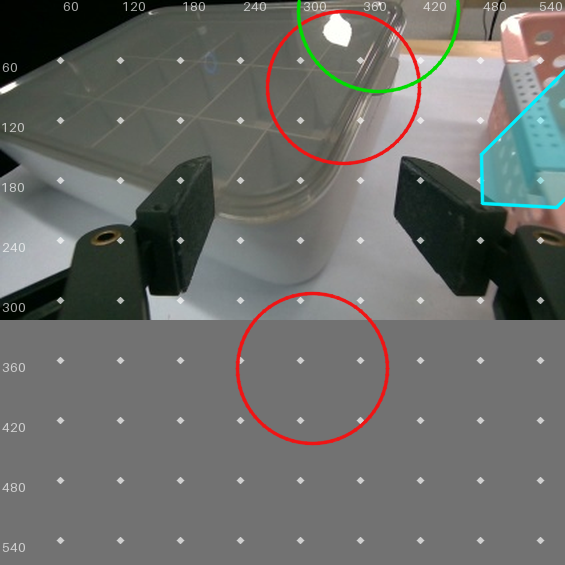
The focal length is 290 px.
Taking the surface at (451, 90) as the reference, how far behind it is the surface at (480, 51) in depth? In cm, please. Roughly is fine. Approximately 5 cm.
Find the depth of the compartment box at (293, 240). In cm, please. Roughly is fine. Approximately 13 cm.
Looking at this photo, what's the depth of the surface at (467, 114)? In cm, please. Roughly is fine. Approximately 25 cm.
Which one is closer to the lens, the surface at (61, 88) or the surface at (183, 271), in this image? The surface at (183, 271).
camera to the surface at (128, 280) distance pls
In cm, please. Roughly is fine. Approximately 5 cm.
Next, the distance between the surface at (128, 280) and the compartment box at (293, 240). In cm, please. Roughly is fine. Approximately 9 cm.
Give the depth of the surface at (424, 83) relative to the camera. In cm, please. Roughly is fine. Approximately 30 cm.
